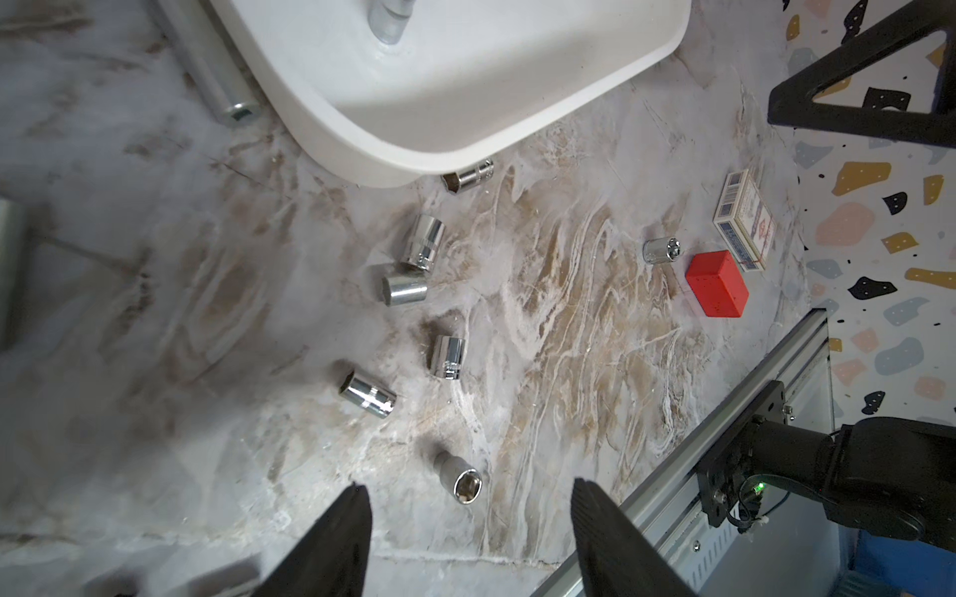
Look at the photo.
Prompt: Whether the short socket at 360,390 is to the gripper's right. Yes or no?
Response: No

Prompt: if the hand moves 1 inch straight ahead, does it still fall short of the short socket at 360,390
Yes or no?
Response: Yes

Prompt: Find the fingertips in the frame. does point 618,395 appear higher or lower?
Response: Higher

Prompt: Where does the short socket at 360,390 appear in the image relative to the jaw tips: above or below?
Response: Above

